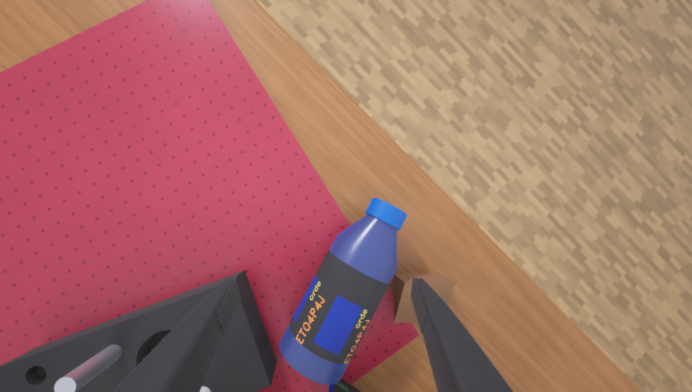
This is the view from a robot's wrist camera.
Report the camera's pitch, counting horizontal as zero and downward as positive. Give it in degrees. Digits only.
84
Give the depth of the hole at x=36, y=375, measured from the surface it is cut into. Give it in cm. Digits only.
0.7
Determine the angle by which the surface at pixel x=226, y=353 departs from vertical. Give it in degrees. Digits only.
90
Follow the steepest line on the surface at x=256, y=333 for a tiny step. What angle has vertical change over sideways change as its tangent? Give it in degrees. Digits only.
89
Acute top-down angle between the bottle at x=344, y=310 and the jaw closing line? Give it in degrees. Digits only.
61
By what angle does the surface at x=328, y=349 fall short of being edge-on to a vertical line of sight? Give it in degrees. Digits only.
86
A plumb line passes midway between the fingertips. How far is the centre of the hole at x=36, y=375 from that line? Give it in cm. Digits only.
20.0
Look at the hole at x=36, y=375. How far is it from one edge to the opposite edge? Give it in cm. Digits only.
1.2
